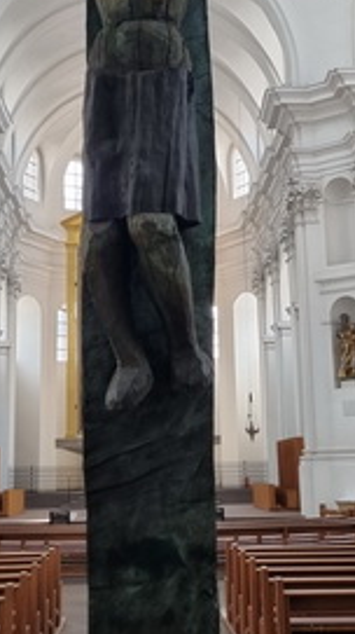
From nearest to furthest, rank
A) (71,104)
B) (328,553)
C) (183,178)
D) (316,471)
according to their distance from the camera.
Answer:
(183,178) → (328,553) → (316,471) → (71,104)

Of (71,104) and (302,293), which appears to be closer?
(302,293)

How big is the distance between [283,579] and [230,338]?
2631cm

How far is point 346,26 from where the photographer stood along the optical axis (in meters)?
20.0

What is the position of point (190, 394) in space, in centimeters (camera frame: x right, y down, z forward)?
(3, 20, 297)

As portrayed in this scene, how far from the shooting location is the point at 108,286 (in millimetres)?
2903

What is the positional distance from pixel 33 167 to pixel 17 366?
590 centimetres

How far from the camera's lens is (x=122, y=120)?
9.73 feet

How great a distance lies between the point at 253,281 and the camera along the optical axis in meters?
28.4

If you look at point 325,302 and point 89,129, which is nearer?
point 89,129

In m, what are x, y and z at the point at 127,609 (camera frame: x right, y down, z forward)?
(-0.13, 0.73, 2.96)

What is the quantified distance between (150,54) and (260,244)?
24078mm

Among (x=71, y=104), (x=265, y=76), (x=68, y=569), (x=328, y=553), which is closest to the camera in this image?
(x=328, y=553)

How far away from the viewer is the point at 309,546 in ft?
34.1

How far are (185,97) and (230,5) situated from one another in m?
20.9

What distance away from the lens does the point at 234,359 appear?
32709 mm

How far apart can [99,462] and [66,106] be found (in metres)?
29.3

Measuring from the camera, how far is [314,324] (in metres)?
20.1

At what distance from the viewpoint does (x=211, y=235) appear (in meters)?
3.10

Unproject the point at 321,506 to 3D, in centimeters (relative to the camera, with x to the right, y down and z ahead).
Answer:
(239, 311, 1914)

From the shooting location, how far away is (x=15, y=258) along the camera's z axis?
92.5 ft

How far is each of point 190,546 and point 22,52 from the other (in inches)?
898
